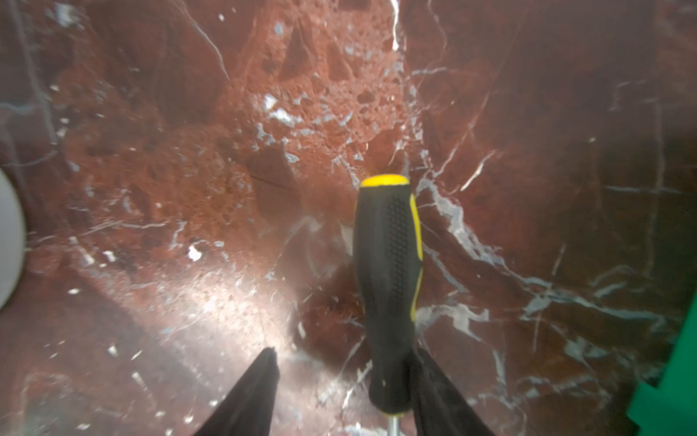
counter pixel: column 187, row 189
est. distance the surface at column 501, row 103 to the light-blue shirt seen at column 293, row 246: Not visible
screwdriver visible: Yes
